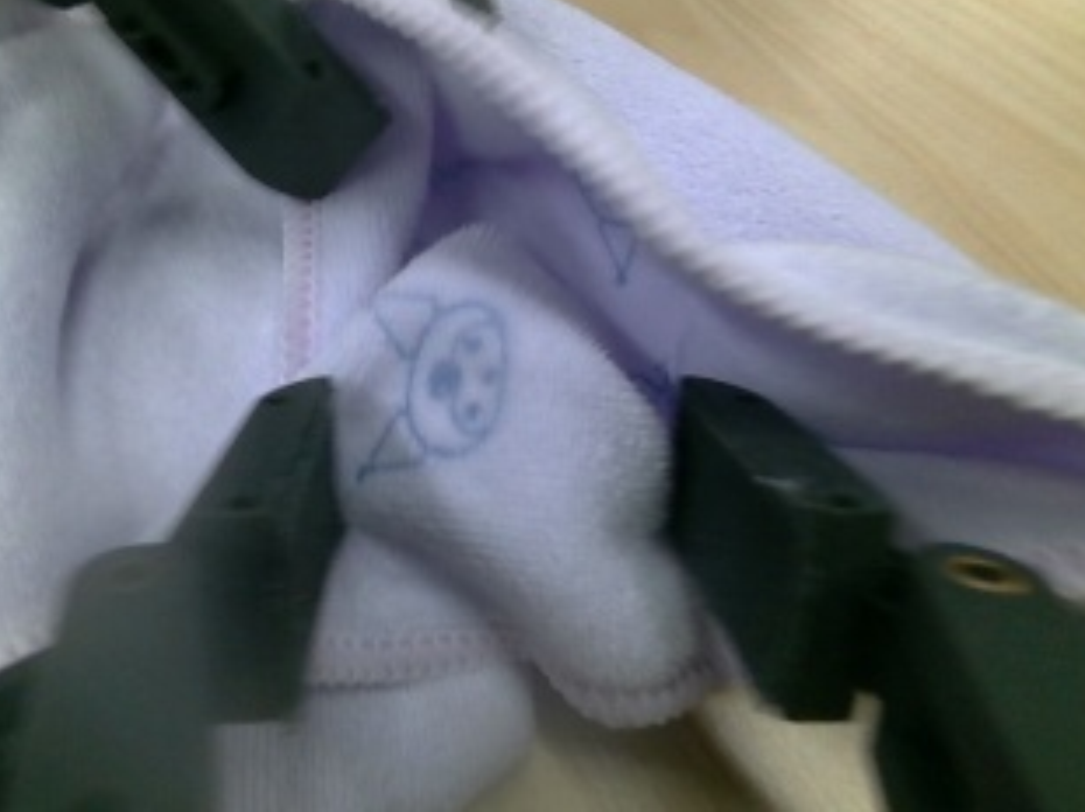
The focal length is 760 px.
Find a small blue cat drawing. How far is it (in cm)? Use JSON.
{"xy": [446, 337], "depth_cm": 10.0}
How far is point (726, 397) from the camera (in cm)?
9.3
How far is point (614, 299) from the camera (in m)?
0.11
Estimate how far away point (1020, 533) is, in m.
0.09
